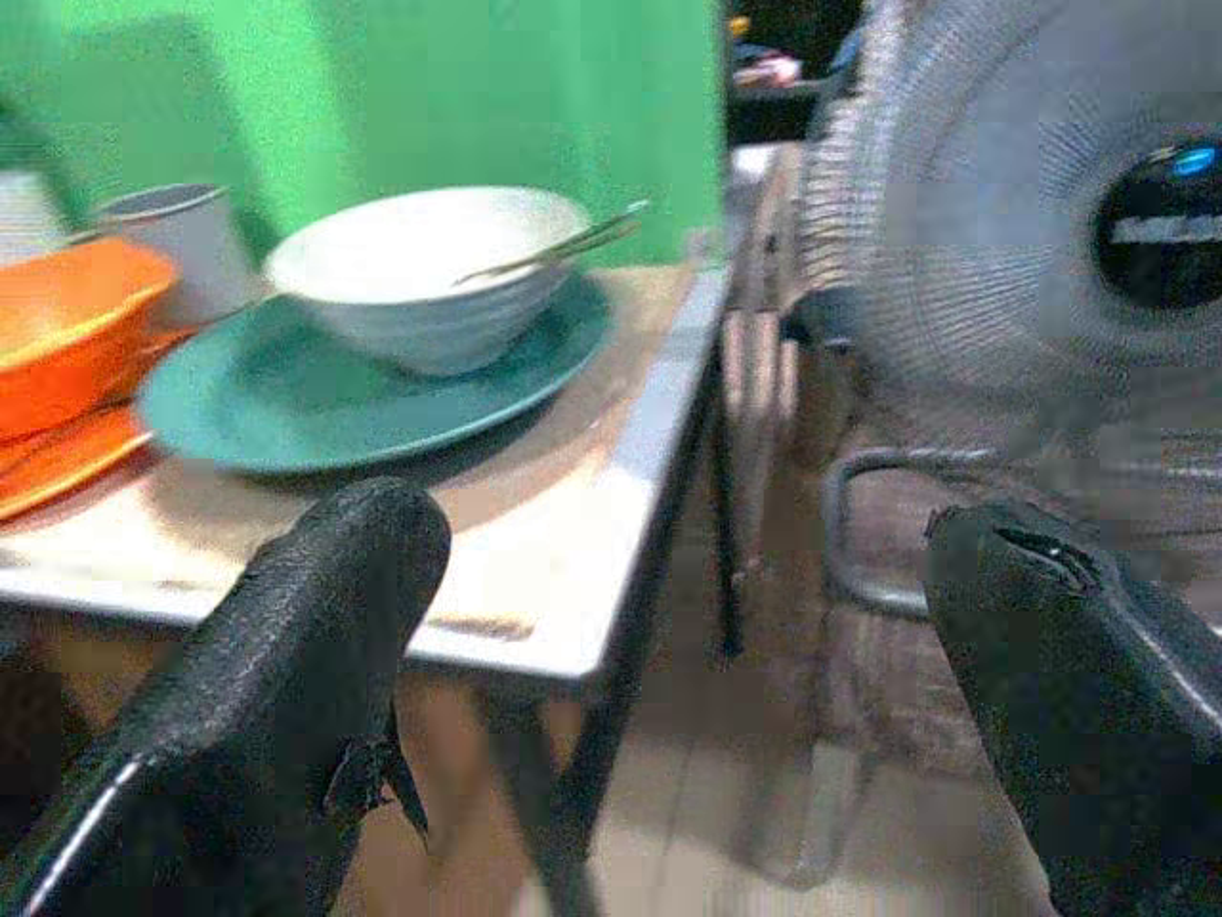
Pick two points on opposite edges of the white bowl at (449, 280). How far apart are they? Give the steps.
True size: about 13.9 cm
Edge pixels: (270, 280), (564, 280)
Size in pixels = 564 - 270 = 294 px
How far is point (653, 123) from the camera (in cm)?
48.5
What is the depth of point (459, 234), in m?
0.462
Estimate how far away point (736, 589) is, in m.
1.099
